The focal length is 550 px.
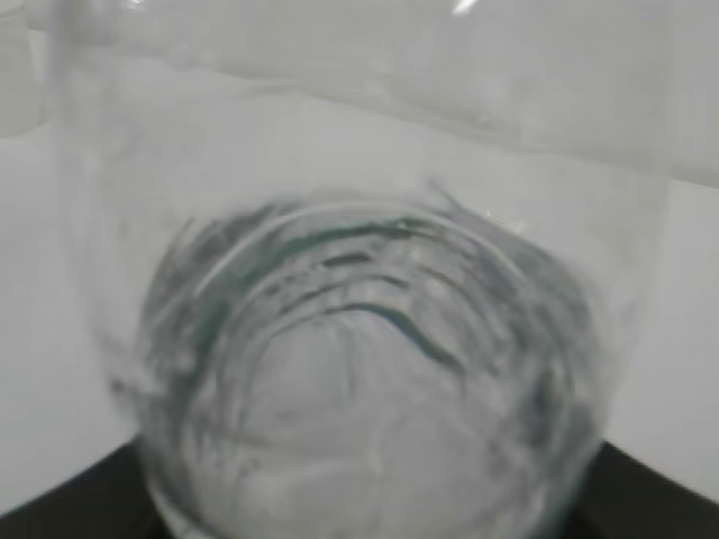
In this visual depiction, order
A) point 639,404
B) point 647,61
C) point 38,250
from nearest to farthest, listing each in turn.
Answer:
point 639,404 → point 38,250 → point 647,61

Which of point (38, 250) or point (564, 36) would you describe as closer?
point (38, 250)

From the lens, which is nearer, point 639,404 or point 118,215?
point 639,404

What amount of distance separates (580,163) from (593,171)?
1.2 cm

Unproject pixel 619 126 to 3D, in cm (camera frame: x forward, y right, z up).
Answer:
(40.6, 18.8, 9.0)

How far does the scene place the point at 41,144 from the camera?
392mm

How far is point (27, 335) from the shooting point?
248 mm

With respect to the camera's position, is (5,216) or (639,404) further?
(5,216)

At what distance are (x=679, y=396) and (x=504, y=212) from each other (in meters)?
0.154

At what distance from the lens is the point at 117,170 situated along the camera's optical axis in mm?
360

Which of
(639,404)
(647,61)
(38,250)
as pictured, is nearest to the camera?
(639,404)

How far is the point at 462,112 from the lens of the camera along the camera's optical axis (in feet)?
1.417

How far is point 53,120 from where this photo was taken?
1.362 ft

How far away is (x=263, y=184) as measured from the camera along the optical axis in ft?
1.182

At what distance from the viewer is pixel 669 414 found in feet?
0.753

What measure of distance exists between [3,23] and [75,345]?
250 mm

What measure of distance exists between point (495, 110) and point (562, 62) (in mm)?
56

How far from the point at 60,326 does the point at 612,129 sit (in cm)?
37.8

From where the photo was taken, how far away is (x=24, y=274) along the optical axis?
280mm

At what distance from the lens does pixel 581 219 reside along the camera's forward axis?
355 millimetres

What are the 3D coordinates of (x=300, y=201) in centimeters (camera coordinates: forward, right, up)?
(34.8, -3.9, 3.0)

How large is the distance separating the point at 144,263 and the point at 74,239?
0.046m

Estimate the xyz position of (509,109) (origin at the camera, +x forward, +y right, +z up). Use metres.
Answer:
(0.423, 0.113, 0.107)
